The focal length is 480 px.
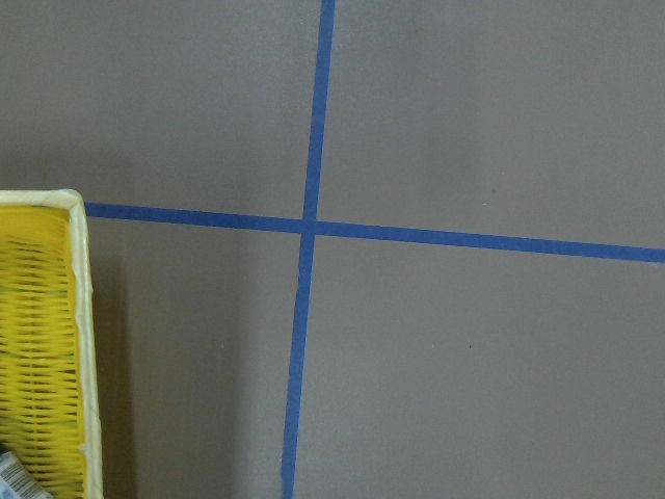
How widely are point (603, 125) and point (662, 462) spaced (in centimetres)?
26.1

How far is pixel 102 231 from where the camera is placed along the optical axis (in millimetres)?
344

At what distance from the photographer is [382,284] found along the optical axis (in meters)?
0.35

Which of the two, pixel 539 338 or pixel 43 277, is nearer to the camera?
pixel 43 277

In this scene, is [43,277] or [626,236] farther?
[626,236]

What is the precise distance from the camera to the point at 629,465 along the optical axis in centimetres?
36.3

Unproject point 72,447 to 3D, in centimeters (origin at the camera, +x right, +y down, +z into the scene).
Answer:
(-17.2, 13.2, 31.6)

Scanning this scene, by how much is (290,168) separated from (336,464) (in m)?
0.22

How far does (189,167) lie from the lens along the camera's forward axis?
346 millimetres

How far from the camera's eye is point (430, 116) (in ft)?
1.16

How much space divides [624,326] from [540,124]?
166 millimetres

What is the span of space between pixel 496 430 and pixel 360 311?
0.14m

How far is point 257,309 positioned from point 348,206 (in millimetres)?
101

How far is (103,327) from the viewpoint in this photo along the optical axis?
343mm

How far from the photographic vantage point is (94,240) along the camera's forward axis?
34.4 centimetres

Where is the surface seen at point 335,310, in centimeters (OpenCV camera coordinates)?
(0.2, 4.6, 35.3)

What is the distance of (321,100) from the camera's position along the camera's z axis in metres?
0.35

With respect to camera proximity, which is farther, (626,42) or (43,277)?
(626,42)

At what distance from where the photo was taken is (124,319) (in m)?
0.34

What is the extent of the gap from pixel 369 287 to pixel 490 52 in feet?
0.64

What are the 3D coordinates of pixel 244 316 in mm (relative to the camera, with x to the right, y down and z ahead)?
(-64, 50, 349)
